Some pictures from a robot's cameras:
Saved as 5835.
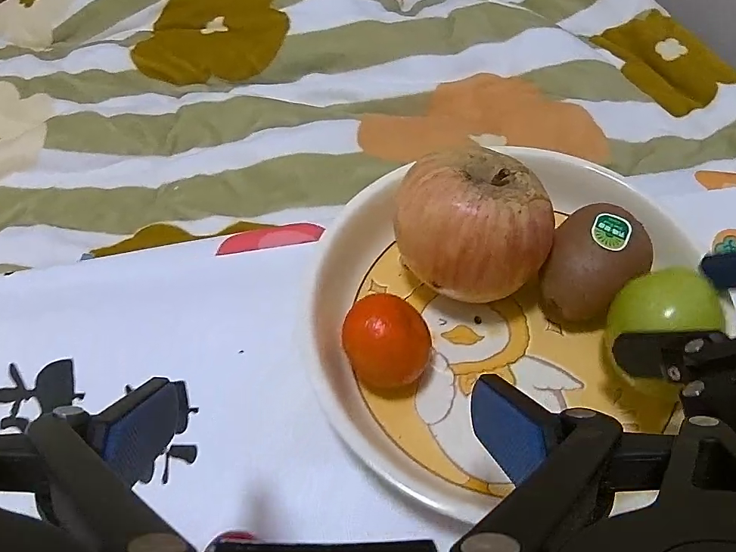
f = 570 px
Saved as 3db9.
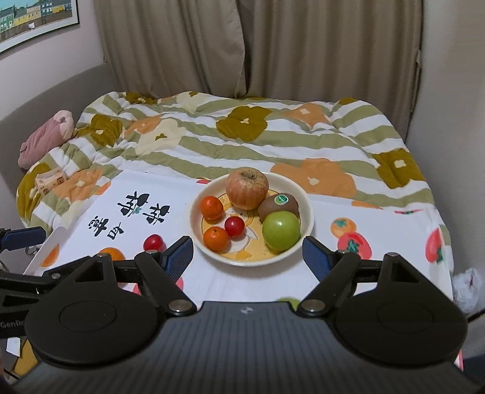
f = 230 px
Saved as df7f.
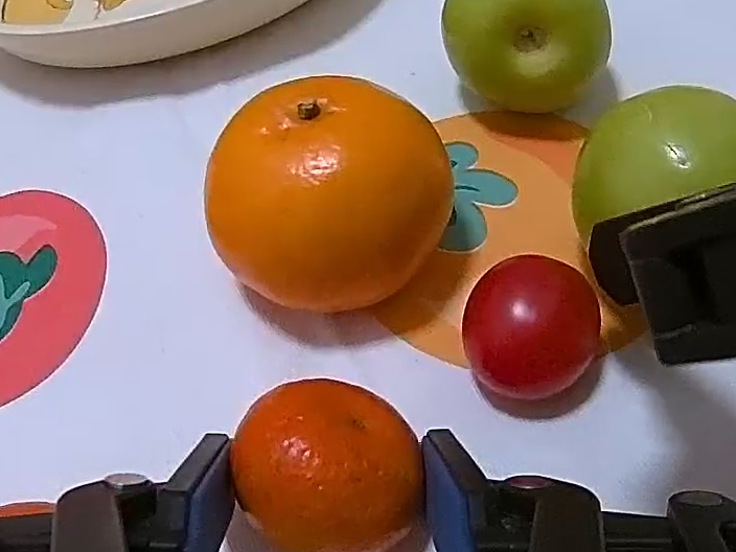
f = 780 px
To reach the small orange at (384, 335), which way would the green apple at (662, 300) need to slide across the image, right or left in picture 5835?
Left
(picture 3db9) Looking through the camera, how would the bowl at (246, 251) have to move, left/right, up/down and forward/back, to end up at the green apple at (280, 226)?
Right by 46mm, up by 41mm, back by 24mm
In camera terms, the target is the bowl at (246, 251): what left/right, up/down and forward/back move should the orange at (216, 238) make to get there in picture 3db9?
Right by 42mm, down by 22mm, forward by 15mm
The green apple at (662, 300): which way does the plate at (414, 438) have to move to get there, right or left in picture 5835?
Right
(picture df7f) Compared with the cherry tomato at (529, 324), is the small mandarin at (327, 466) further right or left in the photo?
Left
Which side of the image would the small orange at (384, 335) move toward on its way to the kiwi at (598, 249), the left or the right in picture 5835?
Right
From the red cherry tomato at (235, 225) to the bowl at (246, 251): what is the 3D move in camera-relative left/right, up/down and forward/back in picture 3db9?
Right by 17mm, down by 38mm, back by 7mm
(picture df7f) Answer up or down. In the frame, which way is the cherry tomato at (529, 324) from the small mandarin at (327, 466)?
Up
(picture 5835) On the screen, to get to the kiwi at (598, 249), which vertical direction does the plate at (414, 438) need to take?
Up
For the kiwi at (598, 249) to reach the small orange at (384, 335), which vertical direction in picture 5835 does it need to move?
Down
